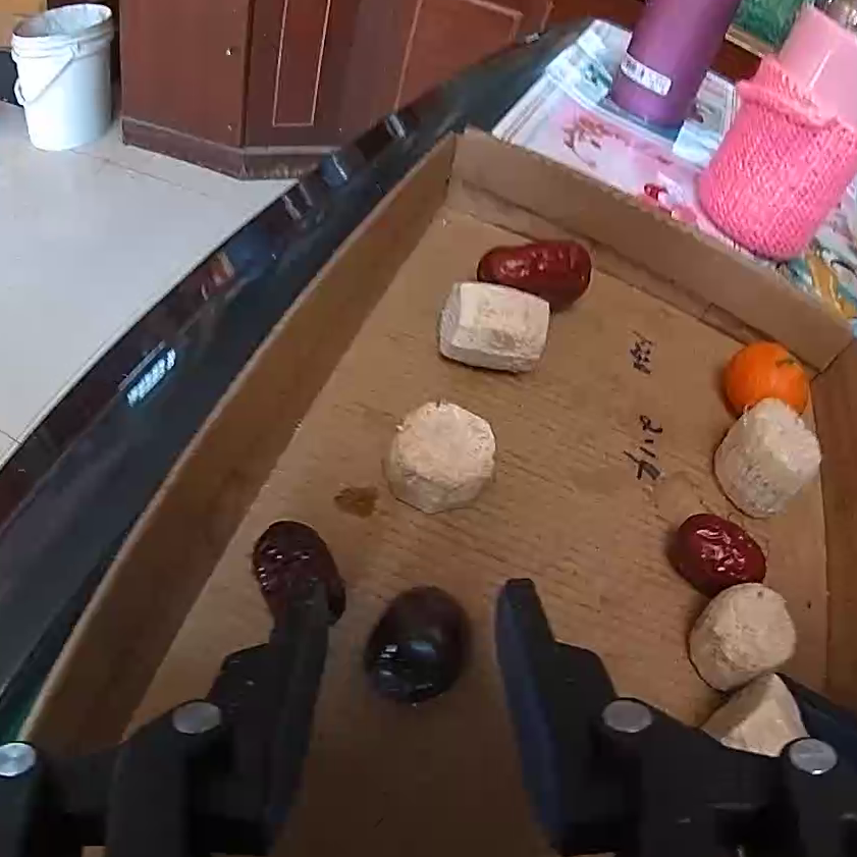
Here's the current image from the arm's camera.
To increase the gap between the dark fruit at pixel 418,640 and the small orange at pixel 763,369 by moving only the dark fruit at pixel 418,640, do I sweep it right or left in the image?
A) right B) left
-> B)
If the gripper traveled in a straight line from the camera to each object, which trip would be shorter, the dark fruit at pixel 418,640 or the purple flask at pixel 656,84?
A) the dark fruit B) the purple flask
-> A)
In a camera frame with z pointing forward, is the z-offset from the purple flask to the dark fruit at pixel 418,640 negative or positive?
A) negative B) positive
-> A)
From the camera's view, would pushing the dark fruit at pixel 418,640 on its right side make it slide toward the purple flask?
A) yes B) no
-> B)
